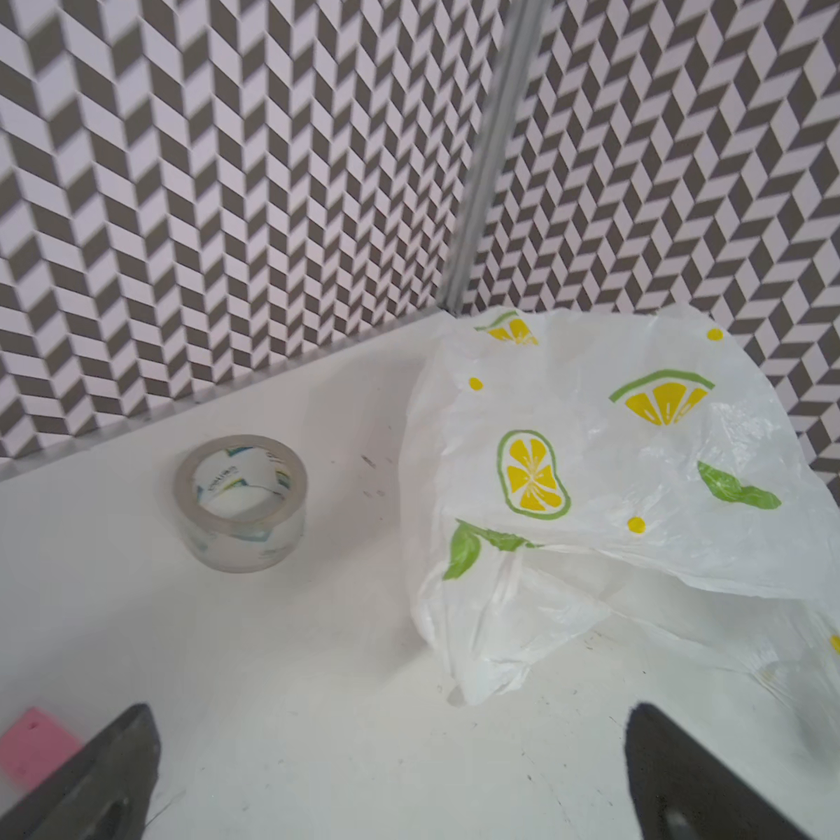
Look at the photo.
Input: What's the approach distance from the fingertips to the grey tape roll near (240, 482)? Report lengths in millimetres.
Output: ~228 mm
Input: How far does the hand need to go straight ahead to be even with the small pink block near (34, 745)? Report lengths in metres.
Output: ~0.078 m
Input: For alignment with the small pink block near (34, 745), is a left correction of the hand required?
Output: yes
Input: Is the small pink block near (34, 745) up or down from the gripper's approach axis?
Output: down
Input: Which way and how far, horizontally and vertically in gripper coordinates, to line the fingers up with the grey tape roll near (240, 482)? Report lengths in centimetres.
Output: left 9.1 cm and down 8.0 cm
